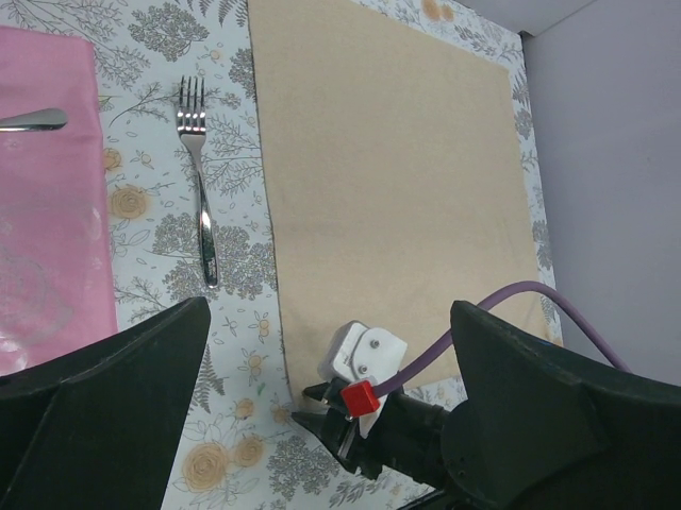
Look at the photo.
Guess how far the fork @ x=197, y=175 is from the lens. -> 389 millimeters.
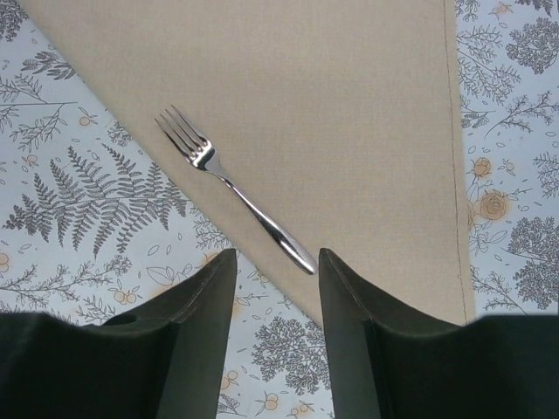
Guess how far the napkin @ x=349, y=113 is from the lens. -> 325 millimeters.
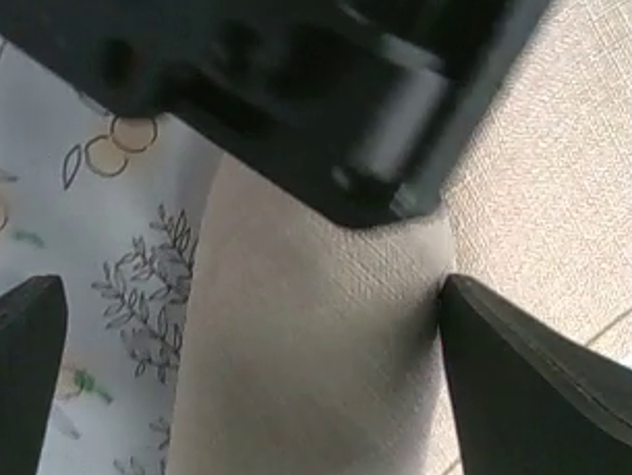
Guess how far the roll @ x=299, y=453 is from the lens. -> 156 millimeters.
